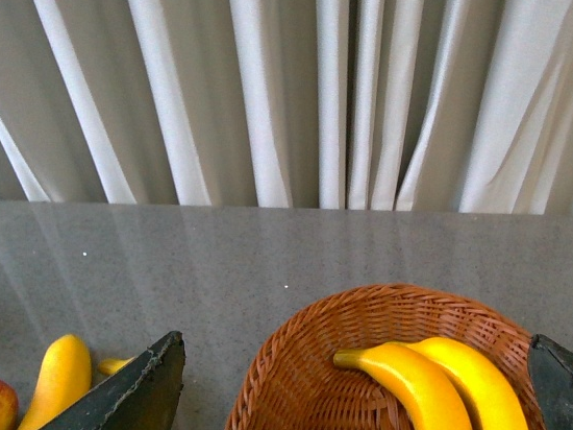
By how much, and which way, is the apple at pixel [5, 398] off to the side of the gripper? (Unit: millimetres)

249 millimetres to the left

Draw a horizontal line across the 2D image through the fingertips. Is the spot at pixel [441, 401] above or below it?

below

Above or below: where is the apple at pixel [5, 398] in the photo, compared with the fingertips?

below

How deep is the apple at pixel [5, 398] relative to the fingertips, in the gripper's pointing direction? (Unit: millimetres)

~138 millimetres

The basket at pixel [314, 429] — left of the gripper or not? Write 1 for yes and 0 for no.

1

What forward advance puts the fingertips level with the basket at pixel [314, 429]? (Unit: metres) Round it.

~0.14 metres

